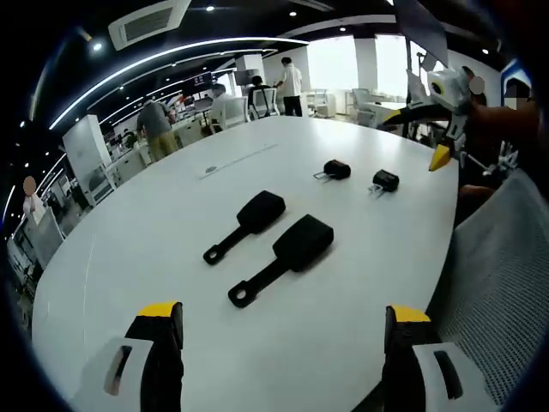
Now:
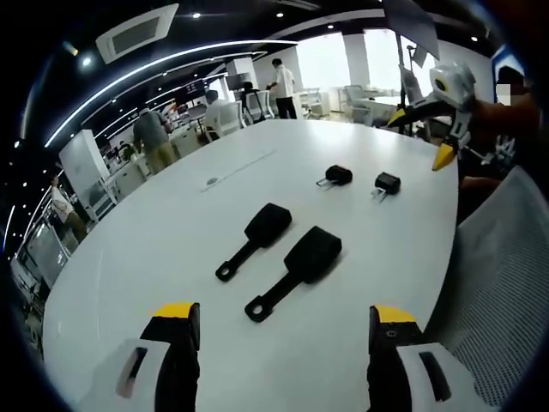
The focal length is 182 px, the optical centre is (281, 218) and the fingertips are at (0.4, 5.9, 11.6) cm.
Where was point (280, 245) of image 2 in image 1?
[270, 232]
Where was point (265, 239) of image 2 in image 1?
[256, 226]
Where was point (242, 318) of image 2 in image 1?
[225, 303]
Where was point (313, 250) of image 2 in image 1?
[303, 238]
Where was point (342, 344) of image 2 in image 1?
[329, 335]
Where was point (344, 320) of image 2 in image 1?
[332, 311]
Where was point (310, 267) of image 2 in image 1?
[299, 255]
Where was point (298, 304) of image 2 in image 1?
[285, 291]
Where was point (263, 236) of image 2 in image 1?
[255, 222]
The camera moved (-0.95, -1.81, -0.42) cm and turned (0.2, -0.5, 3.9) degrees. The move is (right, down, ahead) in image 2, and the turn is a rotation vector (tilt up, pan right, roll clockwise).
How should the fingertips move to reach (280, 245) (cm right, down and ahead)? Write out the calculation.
Same point in image 1: (270, 232)
Lens distortion: small
Corrected for the turn = (270, 232) rotated by (-0.2, 0.5, -3.9) degrees = (273, 233)
Shift in y = 233 - 245 = -12 px
Pixels from centre = 233 - 218 = 15 px
Depth = (focal length * move down - pixels from centre * move ahead) / shift = (182 * (-1.81) - 15 * (-0.42)) / (-12) = (-329.42 - (-6.3)) / (-12) = -323.12 / (-12) = 26.9 cm
Right of the camera = (x - centre x) * depth / focal length = (280 - 281) * 26.9 / 182 = -0.1 cm
Down from the camera = (y - centre y) * depth / focal length = (245 - 218) * 26.9 / 182 = 4.0 cm
From the fingertips = (right, down, depth) - fingertips = (-0.1, 4.0, 26.9) - (0.4, 5.9, 11.6) = (-0.5, -1.9, 15.3) cm
If I closed now, would that point be between the fingertips? no
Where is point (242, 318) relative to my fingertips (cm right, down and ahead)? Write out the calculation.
Same point in image 1: (225, 303)
Lens distortion: too large to triangulate
Depth by eye ~ 19.9 cm
Right of the camera ~ -4.9 cm
Down from the camera ~ 12.5 cm
From the fingertips = (right, down, depth) - fingertips = (-4.9, 12.5, 19.9) - (0.4, 5.9, 11.6) = (-5.3, 6.6, 8.3) cm
If I closed now, would that point be between the fingertips? no
